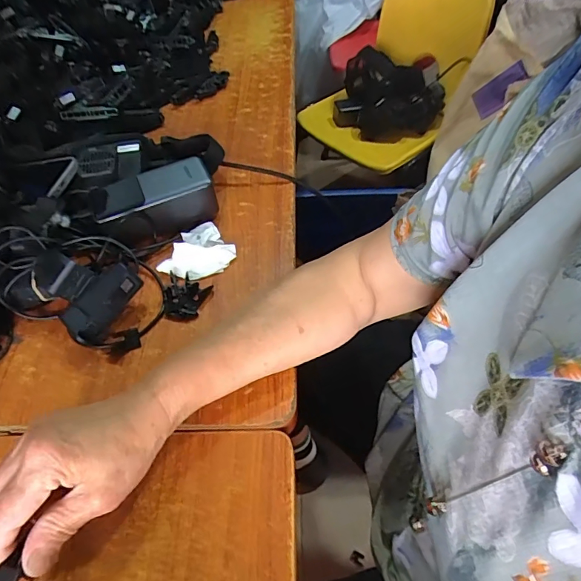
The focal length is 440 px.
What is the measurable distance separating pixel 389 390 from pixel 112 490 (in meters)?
0.283

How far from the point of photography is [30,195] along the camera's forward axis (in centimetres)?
47.1

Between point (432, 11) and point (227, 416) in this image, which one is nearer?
point (227, 416)

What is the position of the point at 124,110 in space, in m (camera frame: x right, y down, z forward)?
(-0.245, -0.265, 0.641)

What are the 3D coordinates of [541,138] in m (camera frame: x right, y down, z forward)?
(0.130, -0.079, 0.226)

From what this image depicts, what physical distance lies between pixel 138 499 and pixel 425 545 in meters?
0.227

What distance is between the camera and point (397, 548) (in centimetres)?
37.6

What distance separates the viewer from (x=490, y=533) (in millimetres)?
225

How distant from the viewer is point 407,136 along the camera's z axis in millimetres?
1155

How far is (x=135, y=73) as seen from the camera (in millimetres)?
681

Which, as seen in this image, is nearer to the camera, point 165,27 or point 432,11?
point 165,27

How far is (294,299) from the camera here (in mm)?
366

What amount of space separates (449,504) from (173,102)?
0.660m

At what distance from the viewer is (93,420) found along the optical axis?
0.961ft

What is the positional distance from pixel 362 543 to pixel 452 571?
67.4 cm

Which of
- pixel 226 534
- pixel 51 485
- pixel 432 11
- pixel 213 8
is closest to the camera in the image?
pixel 51 485

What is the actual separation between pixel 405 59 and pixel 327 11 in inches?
26.16

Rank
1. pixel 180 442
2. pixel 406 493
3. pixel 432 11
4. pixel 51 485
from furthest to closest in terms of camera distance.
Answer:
pixel 432 11 → pixel 406 493 → pixel 180 442 → pixel 51 485

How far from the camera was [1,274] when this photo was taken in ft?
1.344

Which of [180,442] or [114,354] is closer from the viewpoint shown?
[180,442]

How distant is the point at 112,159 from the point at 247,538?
0.411 metres

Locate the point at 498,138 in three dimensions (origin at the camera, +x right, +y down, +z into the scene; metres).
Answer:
(0.123, -0.090, 0.258)

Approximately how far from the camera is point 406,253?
33.4 centimetres
